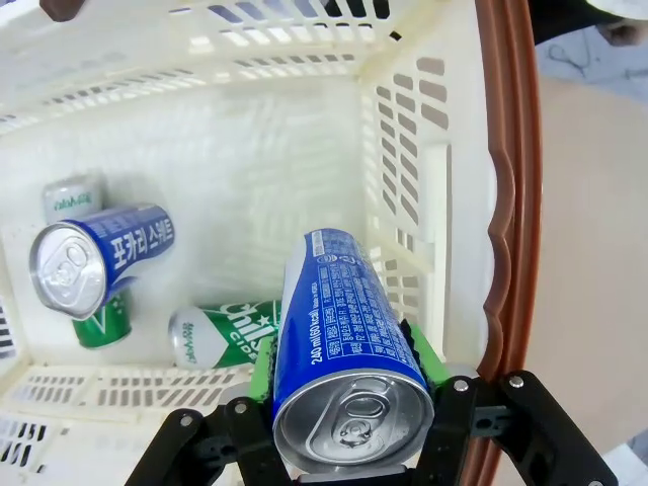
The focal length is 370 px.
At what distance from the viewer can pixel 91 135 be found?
0.843 ft

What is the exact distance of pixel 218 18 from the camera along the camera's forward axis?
0.13 m

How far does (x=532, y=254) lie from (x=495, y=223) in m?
0.02

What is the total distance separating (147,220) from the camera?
234 millimetres

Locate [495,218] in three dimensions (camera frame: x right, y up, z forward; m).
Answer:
(0.055, 0.010, 0.110)

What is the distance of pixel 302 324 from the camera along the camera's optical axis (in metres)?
0.12

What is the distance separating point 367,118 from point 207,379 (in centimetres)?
24.7

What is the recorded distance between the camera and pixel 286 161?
0.937 feet

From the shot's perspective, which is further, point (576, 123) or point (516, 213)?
point (576, 123)

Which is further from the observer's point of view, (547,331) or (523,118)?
(547,331)

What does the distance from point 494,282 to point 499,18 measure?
8.8cm

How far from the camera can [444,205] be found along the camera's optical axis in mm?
160

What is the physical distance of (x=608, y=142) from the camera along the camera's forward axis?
31.8 centimetres

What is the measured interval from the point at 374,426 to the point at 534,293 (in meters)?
0.07

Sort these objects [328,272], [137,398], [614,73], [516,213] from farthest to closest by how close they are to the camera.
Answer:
[614,73] → [137,398] → [328,272] → [516,213]

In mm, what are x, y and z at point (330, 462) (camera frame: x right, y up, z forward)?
(2, -66, 101)

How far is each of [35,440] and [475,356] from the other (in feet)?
0.96

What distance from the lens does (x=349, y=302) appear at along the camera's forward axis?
0.13 meters

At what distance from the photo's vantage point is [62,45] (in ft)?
0.36

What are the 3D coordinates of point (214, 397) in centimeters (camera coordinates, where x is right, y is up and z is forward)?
(-8.5, -11.3, 25.6)

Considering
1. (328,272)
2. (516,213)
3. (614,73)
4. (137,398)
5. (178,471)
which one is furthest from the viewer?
(614,73)

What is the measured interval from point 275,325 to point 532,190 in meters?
0.21

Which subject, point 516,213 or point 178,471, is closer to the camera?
point 178,471
